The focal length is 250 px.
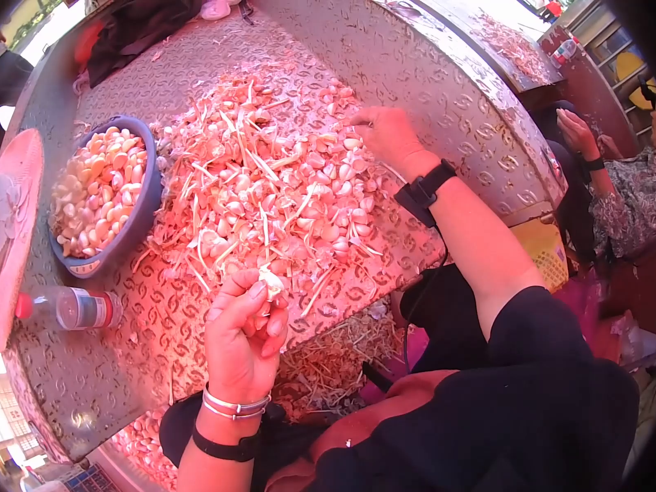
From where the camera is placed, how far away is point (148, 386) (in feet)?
1.027

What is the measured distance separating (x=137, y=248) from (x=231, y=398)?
1.098 feet

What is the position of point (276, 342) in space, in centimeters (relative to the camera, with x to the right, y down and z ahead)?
(-4.5, 8.6, 21.0)

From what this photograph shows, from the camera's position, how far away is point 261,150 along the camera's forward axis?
1.324ft

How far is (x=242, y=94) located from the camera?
1.372ft

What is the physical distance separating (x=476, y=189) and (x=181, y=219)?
0.455 meters

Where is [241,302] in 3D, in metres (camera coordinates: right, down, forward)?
(-0.069, 0.045, 0.191)

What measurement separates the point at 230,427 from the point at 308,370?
500mm

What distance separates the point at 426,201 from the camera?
0.289m

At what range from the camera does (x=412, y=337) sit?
27.79 inches

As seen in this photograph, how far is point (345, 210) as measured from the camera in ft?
1.280

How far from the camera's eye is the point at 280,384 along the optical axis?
2.163ft

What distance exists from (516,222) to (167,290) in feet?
1.769

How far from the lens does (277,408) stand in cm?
24.8

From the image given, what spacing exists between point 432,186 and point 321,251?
0.178 metres

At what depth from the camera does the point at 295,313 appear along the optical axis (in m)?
0.364

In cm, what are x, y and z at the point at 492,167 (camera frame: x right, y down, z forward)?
(22.0, -10.5, 27.2)

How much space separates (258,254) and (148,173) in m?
0.205
